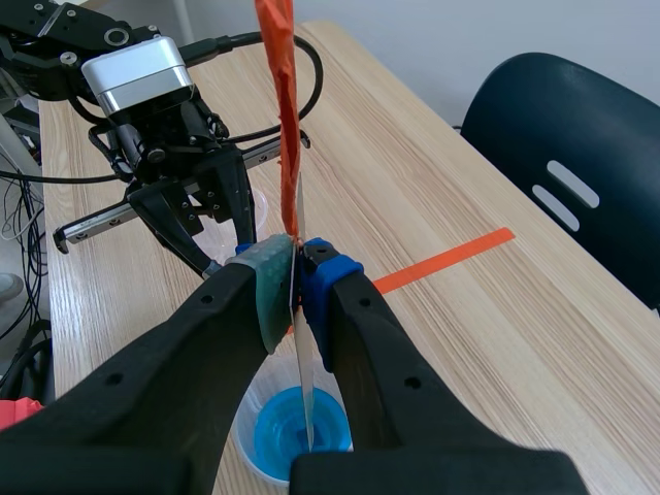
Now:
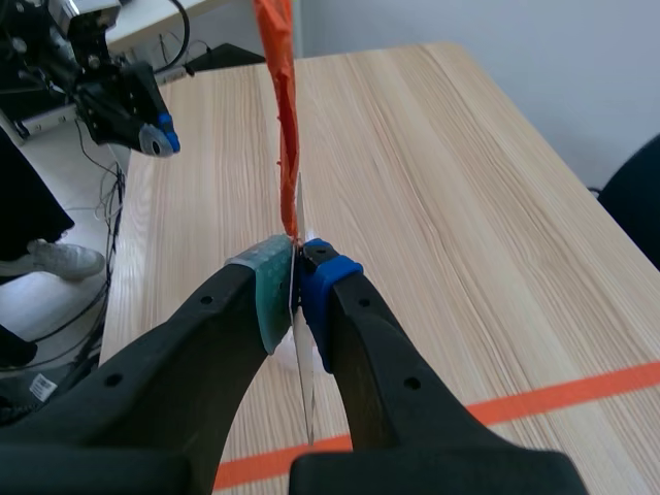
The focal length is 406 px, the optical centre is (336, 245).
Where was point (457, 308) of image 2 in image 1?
[352, 219]
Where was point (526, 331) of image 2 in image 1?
[406, 225]
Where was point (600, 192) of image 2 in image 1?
[461, 128]
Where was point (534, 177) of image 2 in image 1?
[403, 117]
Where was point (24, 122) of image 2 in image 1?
out of view
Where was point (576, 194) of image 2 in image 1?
[436, 124]
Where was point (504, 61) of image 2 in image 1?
[377, 34]
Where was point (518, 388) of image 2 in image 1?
[404, 264]
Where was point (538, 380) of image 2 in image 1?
[418, 256]
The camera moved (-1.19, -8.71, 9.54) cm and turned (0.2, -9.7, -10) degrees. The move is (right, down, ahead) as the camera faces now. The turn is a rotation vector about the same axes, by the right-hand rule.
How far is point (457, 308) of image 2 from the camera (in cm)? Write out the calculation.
In image 1: (352, 219)
Lens distortion: small
Corrected for the turn = (352, 219) rotated by (-0.2, 9.7, 10) degrees = (426, 229)
Disparity in y = 229 - 308 = -79 px
Pixels from centre = 229 - 245 = -16 px
Depth = (focal length × move down - pixels from centre × move ahead) / disparity = (406 × (-8.71) - (-16) × 9.54) / (-79) = (-3536.26 - (-152.64)) / (-79) = -3383.62 / (-79) = 42.8 cm
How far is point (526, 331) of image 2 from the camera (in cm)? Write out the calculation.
In image 1: (406, 225)
Lens distortion: small
Corrected for the turn = (406, 225) rotated by (-0.2, 9.7, 10) degrees = (482, 245)
Disparity in y = 245 - 331 = -86 px
Pixels from centre = 245 - 245 = 0 px
Depth = (focal length × move down - pixels from centre × move ahead) / disparity = (406 × (-8.71) - 0 × 9.54) / (-86) = (-3536.26 - 0) / (-86) = -3536.26 / (-86) = 41.1 cm
